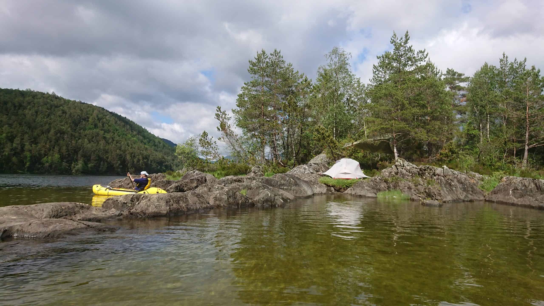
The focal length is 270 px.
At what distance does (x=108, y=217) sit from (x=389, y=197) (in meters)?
18.4

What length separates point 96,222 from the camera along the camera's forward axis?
31.7 ft

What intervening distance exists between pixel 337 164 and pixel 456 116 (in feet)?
99.4

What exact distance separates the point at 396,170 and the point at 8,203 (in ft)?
89.5

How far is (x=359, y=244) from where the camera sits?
7148 mm

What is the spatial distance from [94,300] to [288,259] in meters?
3.50

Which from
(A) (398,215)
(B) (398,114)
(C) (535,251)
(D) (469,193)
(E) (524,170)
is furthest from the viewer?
(B) (398,114)

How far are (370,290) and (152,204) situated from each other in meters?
10.2

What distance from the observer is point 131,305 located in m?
3.71

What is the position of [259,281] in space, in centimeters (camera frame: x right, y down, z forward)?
(-21, 220, 465)

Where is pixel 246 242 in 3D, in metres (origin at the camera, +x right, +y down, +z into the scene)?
(-0.69, 2.41, 7.31)

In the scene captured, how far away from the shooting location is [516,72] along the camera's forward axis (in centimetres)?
3603

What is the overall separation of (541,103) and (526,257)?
32.1m

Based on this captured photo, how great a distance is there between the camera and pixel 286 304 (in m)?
3.79

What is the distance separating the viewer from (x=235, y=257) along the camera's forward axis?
19.6ft

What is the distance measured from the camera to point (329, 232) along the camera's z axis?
8.63m

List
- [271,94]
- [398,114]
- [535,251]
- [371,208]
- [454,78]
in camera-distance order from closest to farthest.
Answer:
[535,251]
[371,208]
[398,114]
[271,94]
[454,78]

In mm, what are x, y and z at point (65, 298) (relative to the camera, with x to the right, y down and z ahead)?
(-2974, 2091, 3910)

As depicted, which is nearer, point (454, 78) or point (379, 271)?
point (379, 271)

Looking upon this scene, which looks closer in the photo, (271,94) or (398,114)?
(398,114)

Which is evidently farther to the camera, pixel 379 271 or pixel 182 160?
pixel 182 160

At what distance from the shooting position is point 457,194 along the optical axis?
64.6ft

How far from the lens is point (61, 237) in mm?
7605
